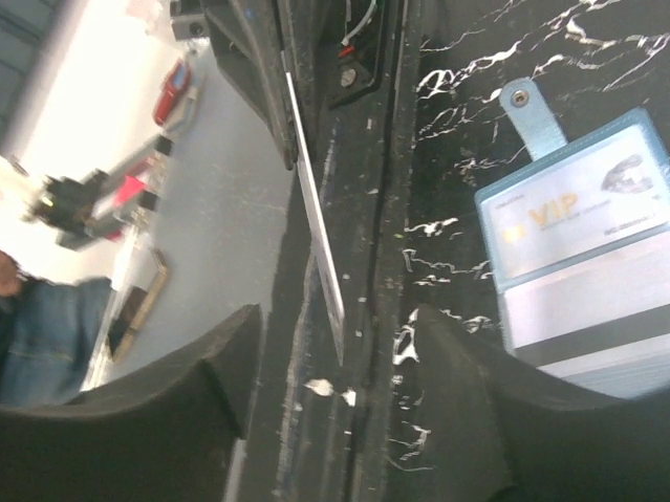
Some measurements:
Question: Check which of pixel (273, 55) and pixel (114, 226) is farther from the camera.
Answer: pixel (114, 226)

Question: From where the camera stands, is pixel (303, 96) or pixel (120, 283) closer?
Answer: pixel (303, 96)

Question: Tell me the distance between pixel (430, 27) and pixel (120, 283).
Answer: 0.627 metres

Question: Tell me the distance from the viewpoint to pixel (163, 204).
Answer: 0.754 metres

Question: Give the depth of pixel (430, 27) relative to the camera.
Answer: 0.408 metres

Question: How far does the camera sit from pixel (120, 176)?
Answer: 0.922 metres

